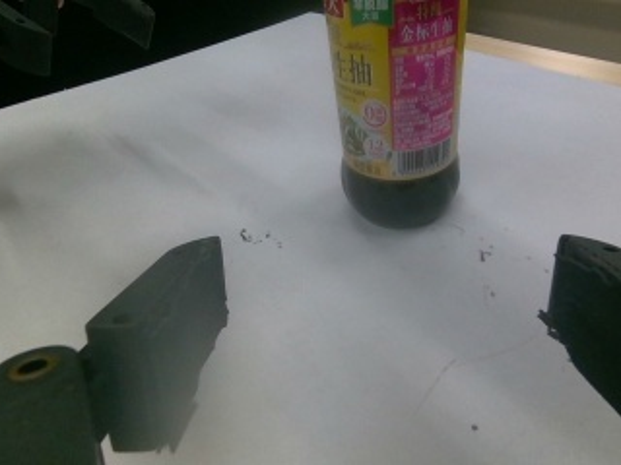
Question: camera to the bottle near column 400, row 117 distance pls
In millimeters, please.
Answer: 182 mm.

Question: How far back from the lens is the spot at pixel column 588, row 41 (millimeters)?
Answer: 1247 mm.

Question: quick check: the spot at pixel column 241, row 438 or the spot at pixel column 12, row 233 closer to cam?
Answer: The spot at pixel column 241, row 438.

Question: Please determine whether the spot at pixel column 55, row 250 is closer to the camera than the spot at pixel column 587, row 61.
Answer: Yes.

